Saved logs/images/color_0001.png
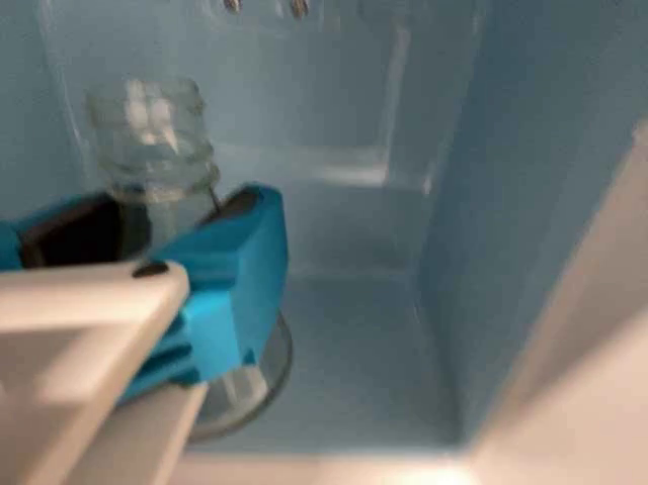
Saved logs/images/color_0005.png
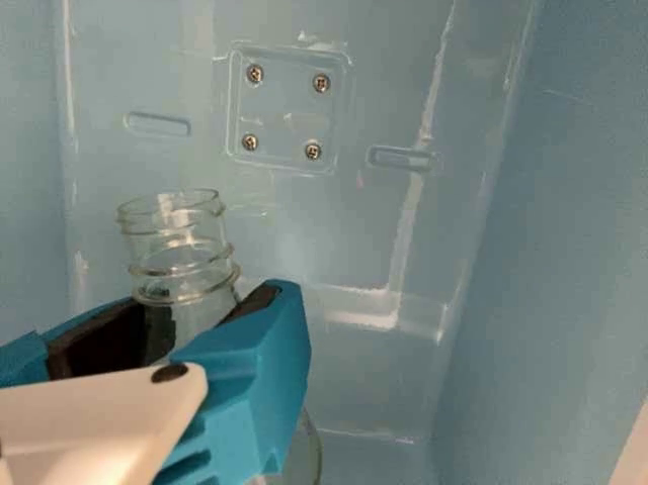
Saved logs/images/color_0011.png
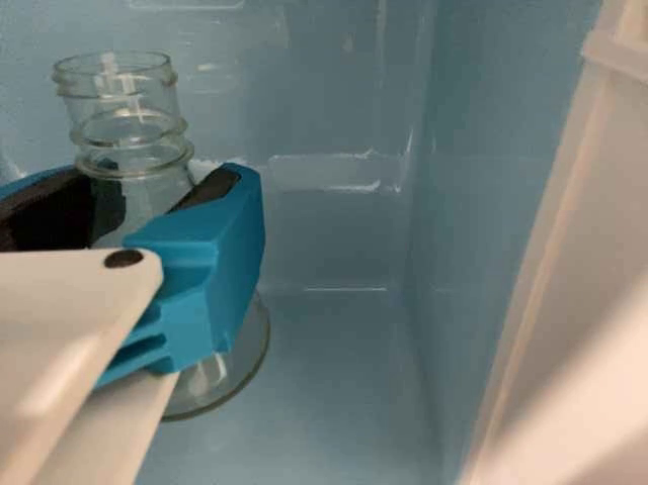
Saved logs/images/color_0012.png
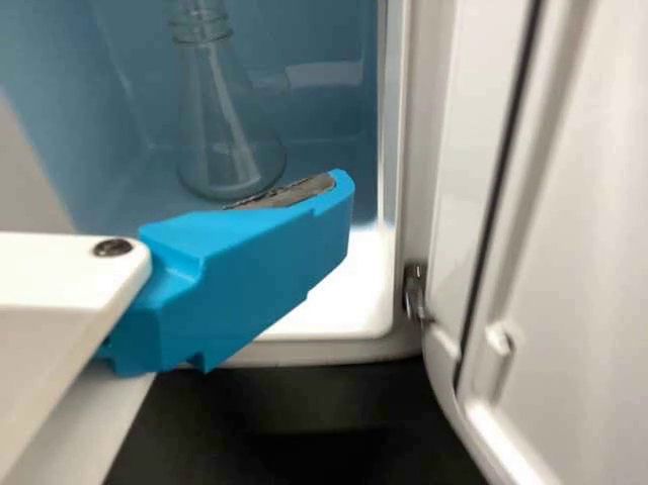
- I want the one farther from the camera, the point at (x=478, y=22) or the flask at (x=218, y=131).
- The flask at (x=218, y=131).
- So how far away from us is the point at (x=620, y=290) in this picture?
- ~13.3 cm.
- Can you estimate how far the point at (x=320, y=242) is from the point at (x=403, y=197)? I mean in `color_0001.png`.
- ~5.5 cm.
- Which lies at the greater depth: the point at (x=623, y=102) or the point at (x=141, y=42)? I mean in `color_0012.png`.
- The point at (x=141, y=42).
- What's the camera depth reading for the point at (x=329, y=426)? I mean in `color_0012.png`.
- ~21.6 cm.
